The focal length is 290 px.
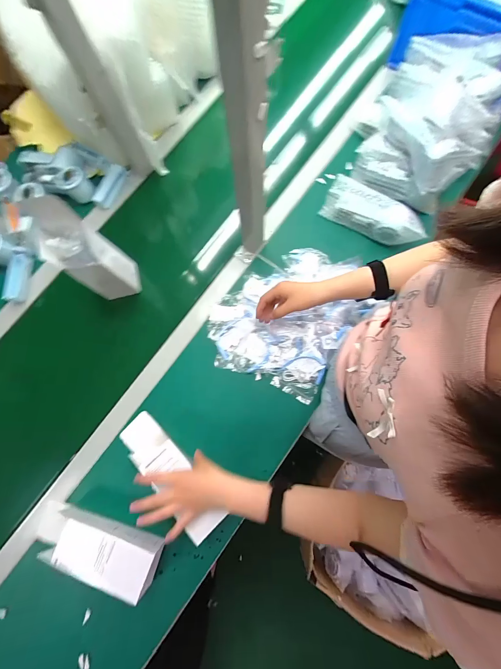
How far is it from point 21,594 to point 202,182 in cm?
104.9

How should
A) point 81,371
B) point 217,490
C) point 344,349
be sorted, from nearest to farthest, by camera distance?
point 217,490, point 344,349, point 81,371

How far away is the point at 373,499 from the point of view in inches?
14.76

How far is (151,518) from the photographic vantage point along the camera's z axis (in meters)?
0.44

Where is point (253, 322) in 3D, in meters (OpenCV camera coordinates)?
(0.006, -0.026, 0.598)

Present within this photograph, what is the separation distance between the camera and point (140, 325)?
75.0cm

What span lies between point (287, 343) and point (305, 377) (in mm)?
76

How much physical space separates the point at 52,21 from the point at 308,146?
3.486ft

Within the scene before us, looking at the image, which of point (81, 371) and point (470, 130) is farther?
point (81, 371)

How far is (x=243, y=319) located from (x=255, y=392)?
0.505ft

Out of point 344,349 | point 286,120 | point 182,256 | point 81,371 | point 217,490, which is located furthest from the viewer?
point 286,120

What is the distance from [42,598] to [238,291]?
69.0cm

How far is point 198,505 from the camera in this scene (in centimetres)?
43.2

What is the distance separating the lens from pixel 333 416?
0.50 m

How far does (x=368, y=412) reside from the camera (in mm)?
286

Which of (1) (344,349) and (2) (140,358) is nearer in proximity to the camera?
(1) (344,349)

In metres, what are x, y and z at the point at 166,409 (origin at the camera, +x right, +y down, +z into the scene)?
(-0.170, 0.152, 0.579)

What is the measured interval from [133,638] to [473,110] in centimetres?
111.7

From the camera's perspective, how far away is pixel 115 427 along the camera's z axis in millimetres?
584

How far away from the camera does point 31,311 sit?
649mm

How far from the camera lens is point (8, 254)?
63.3cm

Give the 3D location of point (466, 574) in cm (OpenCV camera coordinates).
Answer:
(12.6, 14.0, 16.6)

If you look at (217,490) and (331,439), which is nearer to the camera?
(217,490)
